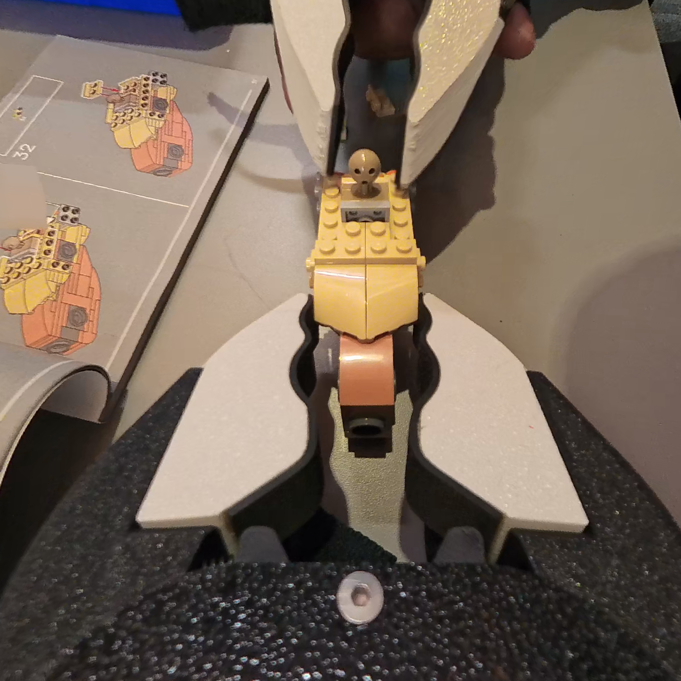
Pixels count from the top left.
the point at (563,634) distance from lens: 4 cm.
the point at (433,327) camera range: 11 cm.
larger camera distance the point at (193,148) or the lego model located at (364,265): The point at (193,148).
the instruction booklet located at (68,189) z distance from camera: 19 cm.
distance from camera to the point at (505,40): 15 cm.
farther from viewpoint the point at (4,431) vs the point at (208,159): The point at (208,159).
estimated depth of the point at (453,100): 12 cm.
